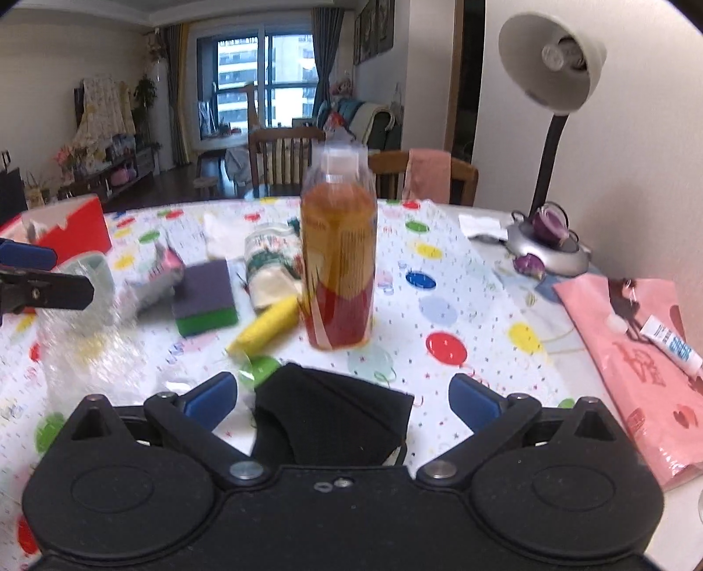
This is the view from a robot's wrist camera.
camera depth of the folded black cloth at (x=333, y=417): 0.7 feet
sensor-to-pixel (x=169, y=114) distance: 12.2 feet
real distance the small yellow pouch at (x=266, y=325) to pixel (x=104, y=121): 13.4 feet
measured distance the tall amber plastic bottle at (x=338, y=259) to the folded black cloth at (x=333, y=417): 0.4 feet
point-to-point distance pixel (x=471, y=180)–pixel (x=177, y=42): 16.0 feet
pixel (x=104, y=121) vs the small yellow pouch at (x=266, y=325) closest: the small yellow pouch at (x=266, y=325)
